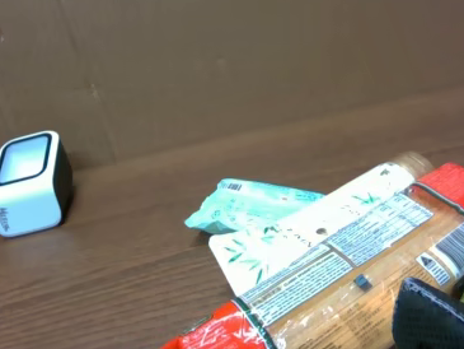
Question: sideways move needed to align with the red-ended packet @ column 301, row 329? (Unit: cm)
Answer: right 6.5 cm

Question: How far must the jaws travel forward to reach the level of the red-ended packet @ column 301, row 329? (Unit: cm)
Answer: about 10.8 cm

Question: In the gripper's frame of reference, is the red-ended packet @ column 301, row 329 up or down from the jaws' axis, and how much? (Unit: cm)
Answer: down 13.0 cm

